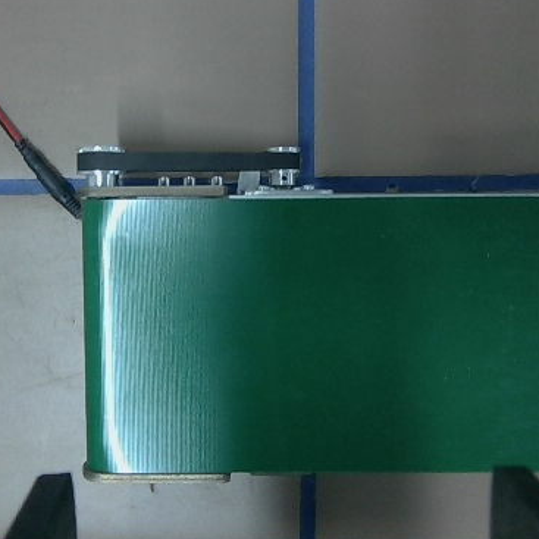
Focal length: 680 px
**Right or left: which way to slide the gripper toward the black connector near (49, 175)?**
left

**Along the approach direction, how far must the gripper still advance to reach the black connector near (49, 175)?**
10.8 in

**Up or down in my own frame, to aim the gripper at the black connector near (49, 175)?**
up

